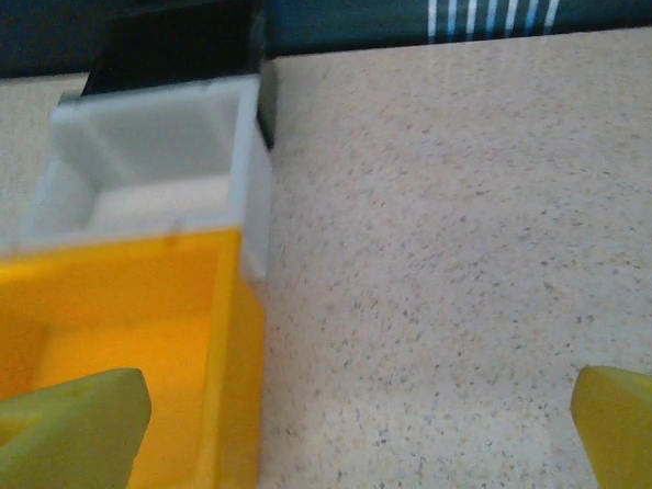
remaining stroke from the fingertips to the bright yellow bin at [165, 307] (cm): 15
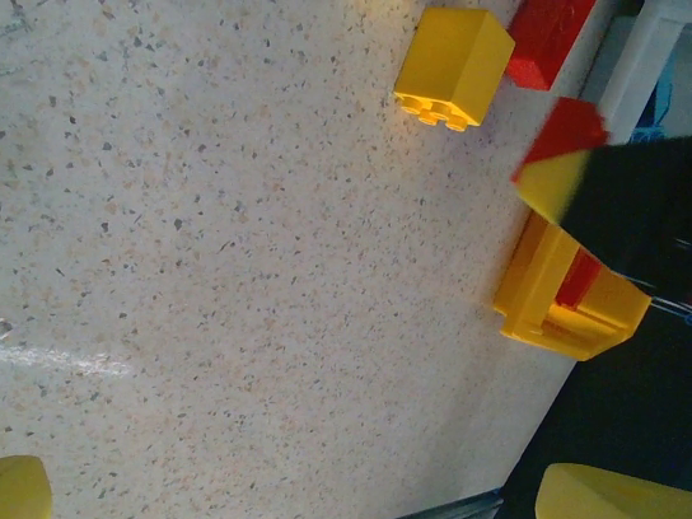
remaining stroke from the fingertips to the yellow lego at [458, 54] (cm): 17
